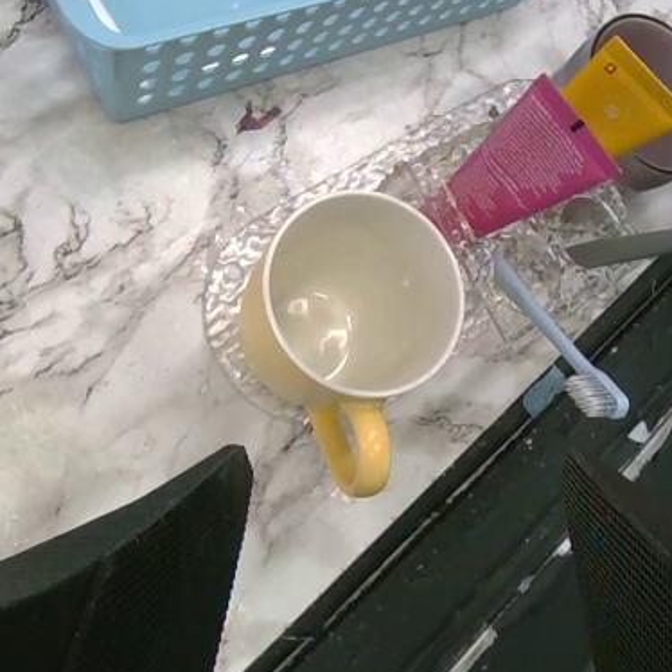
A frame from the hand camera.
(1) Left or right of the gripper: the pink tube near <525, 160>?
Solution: right
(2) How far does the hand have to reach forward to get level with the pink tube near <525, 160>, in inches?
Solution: 6.5
